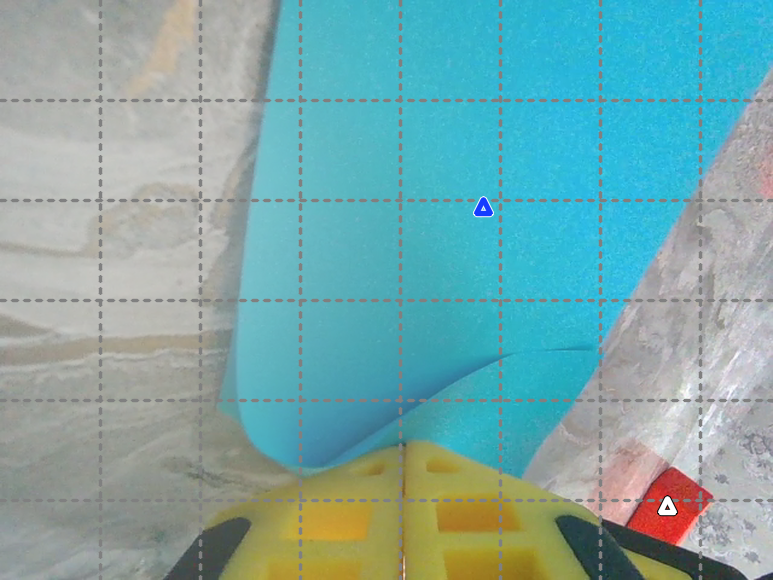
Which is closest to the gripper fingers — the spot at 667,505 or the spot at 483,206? The spot at 483,206.
